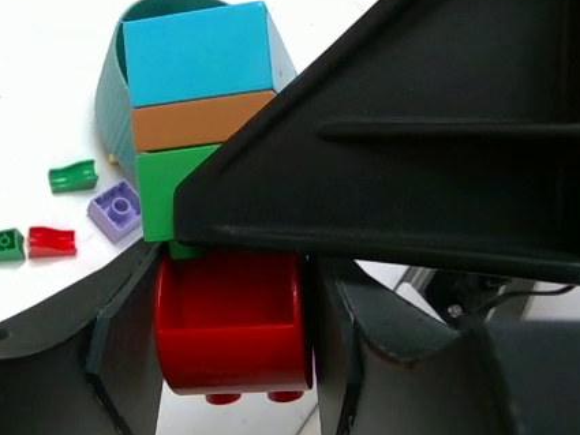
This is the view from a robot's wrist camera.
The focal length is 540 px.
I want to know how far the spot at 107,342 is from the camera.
79 mm
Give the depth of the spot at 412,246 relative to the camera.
97 mm
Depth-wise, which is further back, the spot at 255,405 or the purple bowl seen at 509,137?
not visible
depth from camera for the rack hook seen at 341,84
not in frame
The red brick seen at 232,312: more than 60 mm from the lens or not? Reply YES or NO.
YES
